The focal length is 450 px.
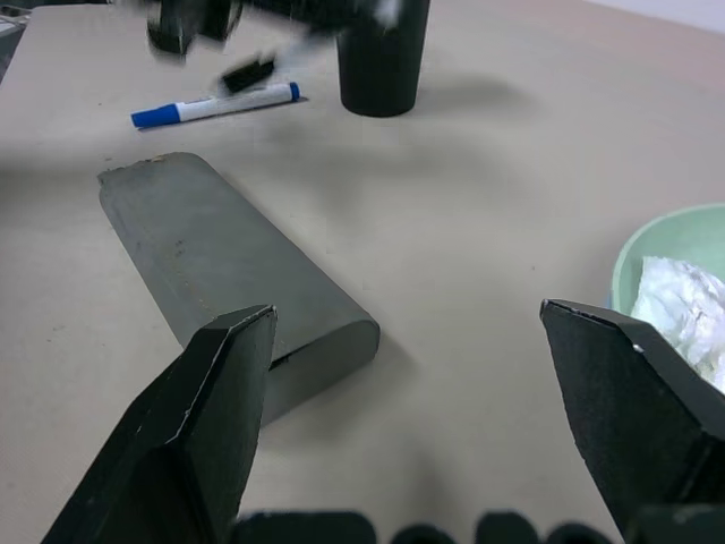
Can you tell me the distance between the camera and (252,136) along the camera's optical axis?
32.4cm

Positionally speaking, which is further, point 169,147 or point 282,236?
point 169,147

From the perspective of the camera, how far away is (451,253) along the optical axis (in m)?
0.223

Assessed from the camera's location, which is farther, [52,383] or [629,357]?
[52,383]

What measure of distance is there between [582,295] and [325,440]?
13.4cm

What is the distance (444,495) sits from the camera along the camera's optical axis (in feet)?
0.448

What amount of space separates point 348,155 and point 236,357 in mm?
243

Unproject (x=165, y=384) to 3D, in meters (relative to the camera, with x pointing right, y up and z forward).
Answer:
(-0.029, -0.017, 0.066)

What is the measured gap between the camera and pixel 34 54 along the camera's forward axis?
46.5 cm

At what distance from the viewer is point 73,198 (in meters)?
0.265

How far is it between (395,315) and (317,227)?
0.075 meters

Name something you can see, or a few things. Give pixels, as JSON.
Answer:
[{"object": "blue-capped marker", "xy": [216, 104]}]

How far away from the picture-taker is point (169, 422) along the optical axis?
0.197ft

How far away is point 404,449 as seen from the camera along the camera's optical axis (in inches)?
5.84

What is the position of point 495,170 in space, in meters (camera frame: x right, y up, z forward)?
(0.089, 0.065, 0.285)

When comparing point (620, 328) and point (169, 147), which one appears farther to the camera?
point (169, 147)

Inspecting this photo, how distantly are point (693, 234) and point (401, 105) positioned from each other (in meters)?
0.217

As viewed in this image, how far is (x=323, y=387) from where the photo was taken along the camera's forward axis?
164mm
